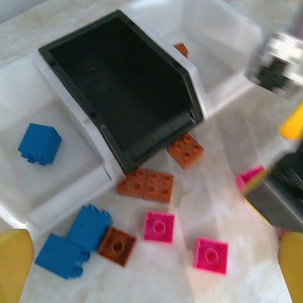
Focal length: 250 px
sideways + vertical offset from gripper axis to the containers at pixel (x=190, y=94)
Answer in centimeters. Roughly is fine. right: 4; up: 1
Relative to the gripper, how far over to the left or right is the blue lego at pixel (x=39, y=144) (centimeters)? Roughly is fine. left: 14
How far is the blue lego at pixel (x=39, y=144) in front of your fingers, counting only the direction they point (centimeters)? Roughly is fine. 20
